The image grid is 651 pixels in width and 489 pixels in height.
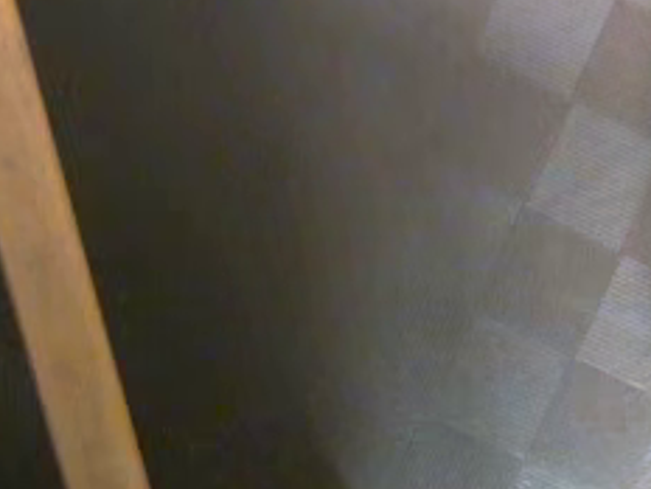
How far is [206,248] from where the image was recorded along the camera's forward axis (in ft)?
0.316

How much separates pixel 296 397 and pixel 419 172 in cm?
2.7

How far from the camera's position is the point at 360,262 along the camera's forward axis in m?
0.099

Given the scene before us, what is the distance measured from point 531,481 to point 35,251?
5.9cm

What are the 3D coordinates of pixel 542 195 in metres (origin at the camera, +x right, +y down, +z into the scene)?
(0.023, -0.005, 0.103)

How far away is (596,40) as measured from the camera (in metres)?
0.104

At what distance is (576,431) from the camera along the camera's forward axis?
10.3 cm

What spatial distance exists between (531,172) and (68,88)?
1.97 inches

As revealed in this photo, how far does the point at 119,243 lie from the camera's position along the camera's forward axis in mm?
95

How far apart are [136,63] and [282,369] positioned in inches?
1.40

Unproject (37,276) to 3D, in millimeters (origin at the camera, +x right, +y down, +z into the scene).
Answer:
(-28, 3, 86)

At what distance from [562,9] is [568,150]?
0.049ft

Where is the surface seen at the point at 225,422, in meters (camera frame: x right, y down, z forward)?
(-0.011, 0.019, 0.096)

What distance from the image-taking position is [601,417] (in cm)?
10.3

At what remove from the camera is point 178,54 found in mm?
96

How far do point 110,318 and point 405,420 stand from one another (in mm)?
34

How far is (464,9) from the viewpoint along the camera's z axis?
0.102 m

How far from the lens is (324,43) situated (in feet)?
0.325
